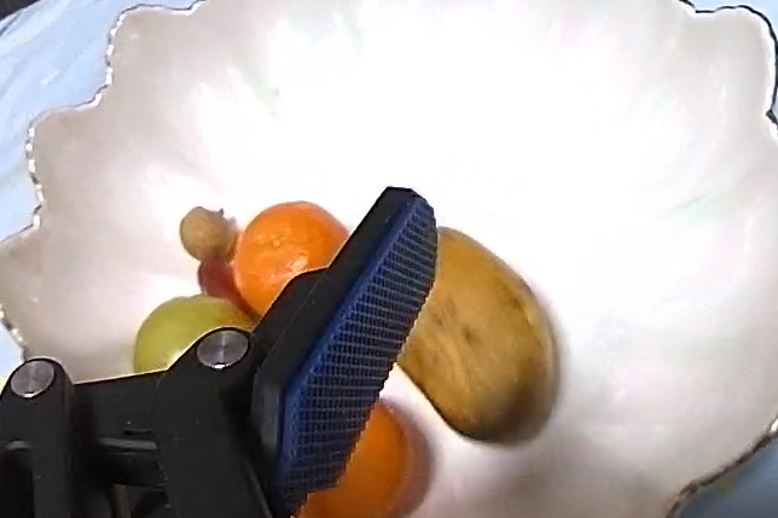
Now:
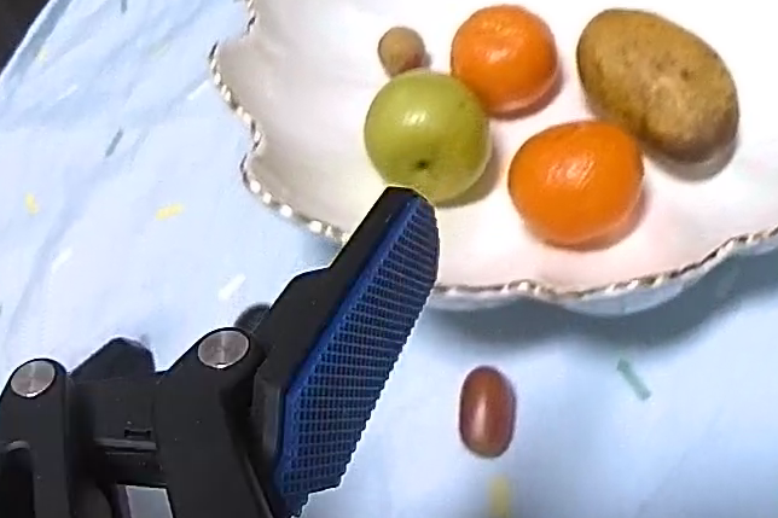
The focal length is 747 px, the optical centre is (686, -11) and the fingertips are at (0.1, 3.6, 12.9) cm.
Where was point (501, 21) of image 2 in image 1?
[282, 232]
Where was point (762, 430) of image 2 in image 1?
out of view
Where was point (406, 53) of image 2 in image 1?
[207, 242]
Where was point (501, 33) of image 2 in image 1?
[279, 250]
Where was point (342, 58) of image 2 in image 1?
[147, 236]
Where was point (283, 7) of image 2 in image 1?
[71, 186]
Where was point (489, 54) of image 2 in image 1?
[265, 277]
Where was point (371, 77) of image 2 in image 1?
[175, 263]
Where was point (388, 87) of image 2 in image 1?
[160, 309]
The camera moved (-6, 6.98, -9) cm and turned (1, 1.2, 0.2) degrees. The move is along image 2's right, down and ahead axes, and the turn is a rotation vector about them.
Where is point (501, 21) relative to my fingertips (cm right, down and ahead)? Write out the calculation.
Same point in image 1: (282, 232)
Lens distortion: too large to triangulate
Depth by eye ≈ 29.1 cm
Right of the camera = (x − centre x) × depth / focal length = (501 − 686) × 29.1 / 747 = -7.2 cm
Down from the camera = (y − centre y) × depth / focal length = (21 − (-11)) × 29.1 / 747 = 1.2 cm
Offset = (right, down, depth) − fingertips = (-7.2, 1.2, 29.1) − (0.1, 3.6, 12.9) = (-7.3, -2.4, 16.2) cm
Would the fingertips close on that exact spot? no
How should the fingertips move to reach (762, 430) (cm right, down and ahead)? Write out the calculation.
Same point in image 1: out of view, so can't triangulate
Depth by eye ≈ 20.5 cm
Right of the camera ≈ 2.4 cm
Down from the camera ≈ 13.9 cm
Offset = (right, down, depth) − fingertips = (2.4, 13.9, 20.5) − (0.1, 3.6, 12.9) = (2.3, 10.3, 7.6) cm
Would the fingertips close on that exact spot? no
